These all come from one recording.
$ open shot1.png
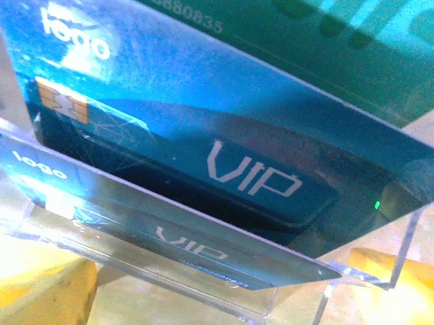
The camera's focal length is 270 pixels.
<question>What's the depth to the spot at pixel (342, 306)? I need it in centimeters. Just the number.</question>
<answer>11.0</answer>
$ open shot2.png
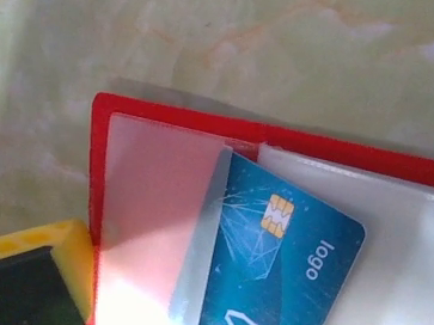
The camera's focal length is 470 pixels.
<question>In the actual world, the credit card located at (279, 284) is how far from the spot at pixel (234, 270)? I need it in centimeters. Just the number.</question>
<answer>1.6</answer>
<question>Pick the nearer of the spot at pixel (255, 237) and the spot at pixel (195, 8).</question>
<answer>spot at pixel (255, 237)</answer>
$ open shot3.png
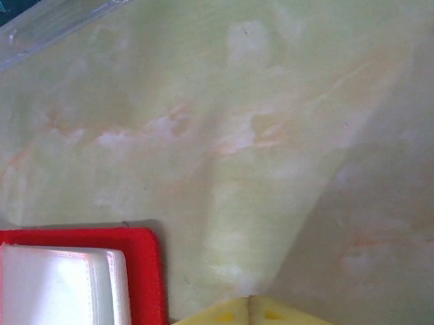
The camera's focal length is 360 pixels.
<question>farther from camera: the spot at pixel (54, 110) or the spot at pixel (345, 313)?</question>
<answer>spot at pixel (54, 110)</answer>
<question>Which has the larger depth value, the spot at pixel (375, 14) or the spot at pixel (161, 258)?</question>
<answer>spot at pixel (161, 258)</answer>
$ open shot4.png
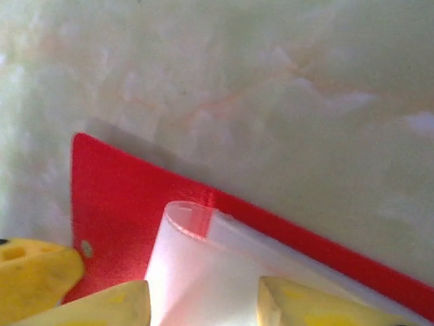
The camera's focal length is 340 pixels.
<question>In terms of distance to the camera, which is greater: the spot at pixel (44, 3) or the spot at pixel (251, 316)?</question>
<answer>spot at pixel (44, 3)</answer>
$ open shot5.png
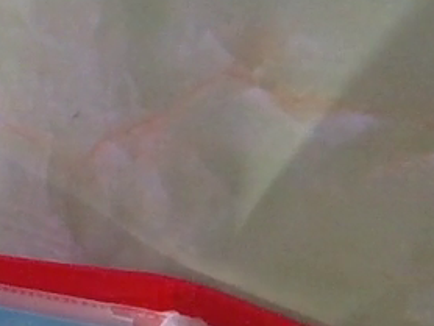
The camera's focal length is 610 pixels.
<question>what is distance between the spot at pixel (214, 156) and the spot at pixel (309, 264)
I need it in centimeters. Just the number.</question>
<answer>2.4</answer>
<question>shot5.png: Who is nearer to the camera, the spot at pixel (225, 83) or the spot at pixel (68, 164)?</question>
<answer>spot at pixel (225, 83)</answer>
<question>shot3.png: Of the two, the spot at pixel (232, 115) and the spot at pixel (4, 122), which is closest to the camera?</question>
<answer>spot at pixel (232, 115)</answer>
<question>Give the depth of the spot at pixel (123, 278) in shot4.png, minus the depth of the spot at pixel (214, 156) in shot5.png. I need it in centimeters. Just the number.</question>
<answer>3.7</answer>
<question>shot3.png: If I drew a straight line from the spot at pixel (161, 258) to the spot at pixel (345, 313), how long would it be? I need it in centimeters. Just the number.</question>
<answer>5.7</answer>
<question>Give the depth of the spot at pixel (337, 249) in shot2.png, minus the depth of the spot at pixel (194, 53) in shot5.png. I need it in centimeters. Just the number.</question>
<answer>2.2</answer>
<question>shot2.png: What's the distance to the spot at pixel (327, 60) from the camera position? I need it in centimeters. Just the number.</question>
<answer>13.7</answer>
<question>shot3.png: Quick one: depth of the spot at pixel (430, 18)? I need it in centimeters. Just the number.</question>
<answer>7.7</answer>
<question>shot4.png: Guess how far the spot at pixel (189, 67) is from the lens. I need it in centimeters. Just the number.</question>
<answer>11.7</answer>
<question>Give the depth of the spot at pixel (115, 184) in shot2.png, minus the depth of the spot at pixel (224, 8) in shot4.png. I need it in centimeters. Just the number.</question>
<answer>7.6</answer>
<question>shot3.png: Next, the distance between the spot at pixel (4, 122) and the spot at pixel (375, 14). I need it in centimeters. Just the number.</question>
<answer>16.3</answer>
